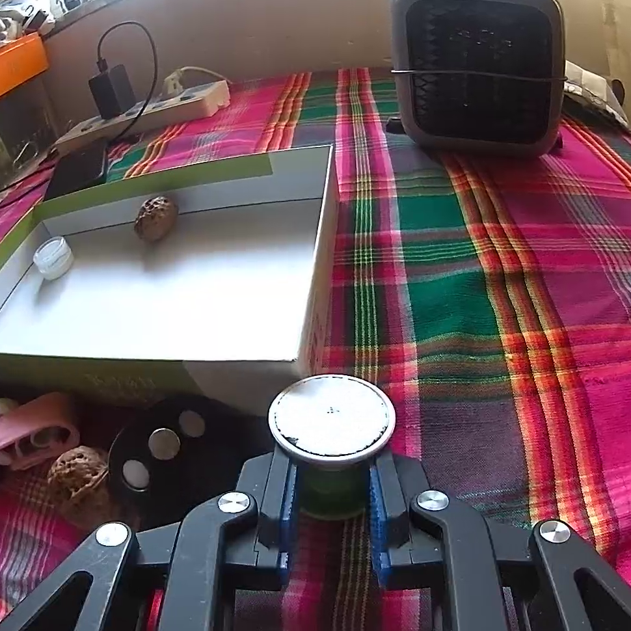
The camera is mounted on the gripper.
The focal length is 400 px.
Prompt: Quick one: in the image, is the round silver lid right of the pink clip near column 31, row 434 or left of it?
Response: right

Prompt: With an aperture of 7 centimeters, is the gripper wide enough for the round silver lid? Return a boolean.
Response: true

